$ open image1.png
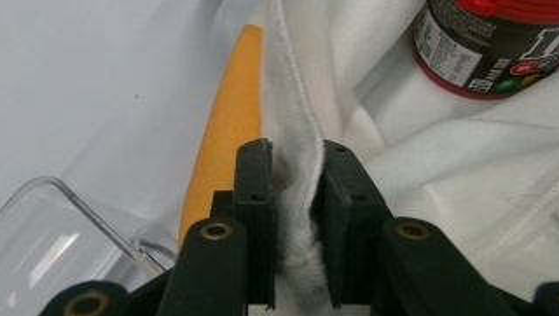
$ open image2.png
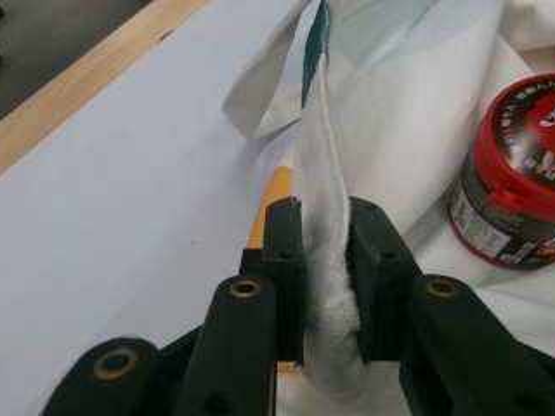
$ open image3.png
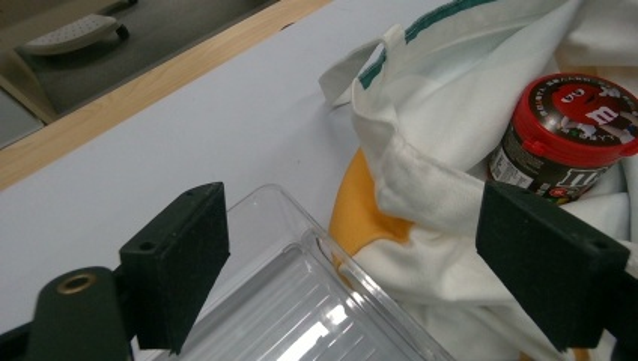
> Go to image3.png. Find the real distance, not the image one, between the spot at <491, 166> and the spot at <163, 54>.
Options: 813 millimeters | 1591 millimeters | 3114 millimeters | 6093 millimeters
1591 millimeters
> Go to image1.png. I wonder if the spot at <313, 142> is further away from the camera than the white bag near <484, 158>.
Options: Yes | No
No
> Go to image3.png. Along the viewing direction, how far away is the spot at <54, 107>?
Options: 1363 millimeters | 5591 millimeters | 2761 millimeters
1363 millimeters
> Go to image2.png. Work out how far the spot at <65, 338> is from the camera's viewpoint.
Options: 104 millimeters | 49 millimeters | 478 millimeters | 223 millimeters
223 millimeters
